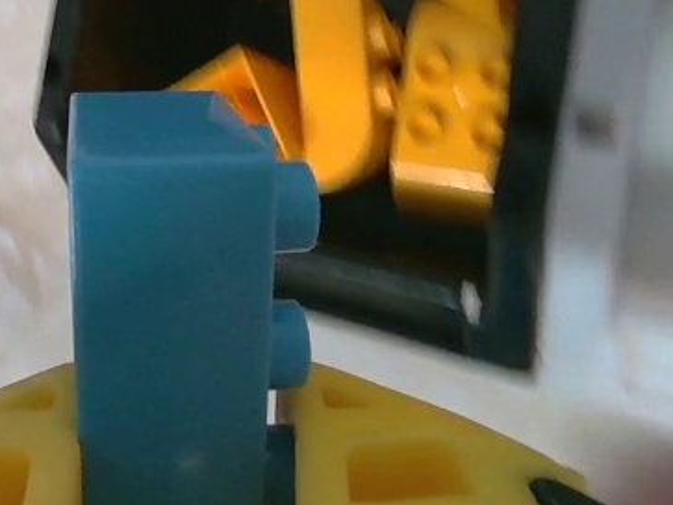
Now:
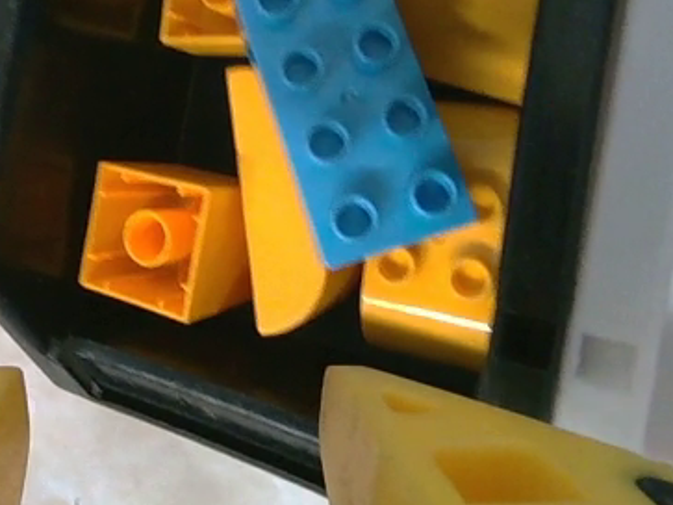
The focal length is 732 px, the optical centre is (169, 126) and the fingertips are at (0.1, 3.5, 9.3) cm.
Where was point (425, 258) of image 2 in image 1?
[446, 124]
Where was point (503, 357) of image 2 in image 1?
[518, 138]
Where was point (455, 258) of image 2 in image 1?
[472, 120]
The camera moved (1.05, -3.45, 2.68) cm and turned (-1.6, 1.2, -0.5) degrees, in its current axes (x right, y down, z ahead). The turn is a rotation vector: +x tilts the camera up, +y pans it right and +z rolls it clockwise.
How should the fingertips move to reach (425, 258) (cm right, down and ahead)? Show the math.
In image 1: (446, 124)
Lens distortion: small
Corrected for the turn = (446, 124) rotated by (1.6, -1.2, 0.5) degrees = (429, 106)
Disparity in y = 106 - 258 = -152 px
Pixels from centre = 106 - 126 = -20 px
Depth = (focal length * move down - pixels from centre * move ahead) / disparity = (732 * (-3.45) - (-20) * 2.68) / (-152) = (-2525.4 - (-53.6)) / (-152) = -2471.8 / (-152) = 16.3 cm
Right of the camera = (x - centre x) * depth / focal length = (425 - 169) * 16.3 / 732 = 5.7 cm
Down from the camera = (y - centre y) * depth / focal length = (258 - 126) * 16.3 / 732 = 2.9 cm
From the fingertips = (right, down, depth) - fingertips = (5.7, 2.9, 16.3) - (0.1, 3.5, 9.3) = (5.6, -0.6, 7.0) cm
Between the fingers? no
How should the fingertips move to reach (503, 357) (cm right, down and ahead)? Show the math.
In image 1: (518, 138)
Lens distortion: small
Corrected for the turn = (518, 138) rotated by (1.6, -1.2, 0.5) degrees = (499, 120)
Disparity in y = 120 - 357 = -237 px
Pixels from centre = 120 - 126 = -6 px
Depth = (focal length * move down - pixels from centre * move ahead) / disparity = (732 * (-3.45) - (-6) * 2.68) / (-237) = (-2525.4 - (-16.08)) / (-237) = -2509.32 / (-237) = 10.6 cm
Right of the camera = (x - centre x) * depth / focal length = (503 - 169) * 10.6 / 732 = 4.8 cm
Down from the camera = (y - centre y) * depth / focal length = (357 - 126) * 10.6 / 732 = 3.3 cm
From the fingertips = (right, down, depth) - fingertips = (4.8, 3.3, 10.6) - (0.1, 3.5, 9.3) = (4.7, -0.2, 1.3) cm
Between the fingers? maybe
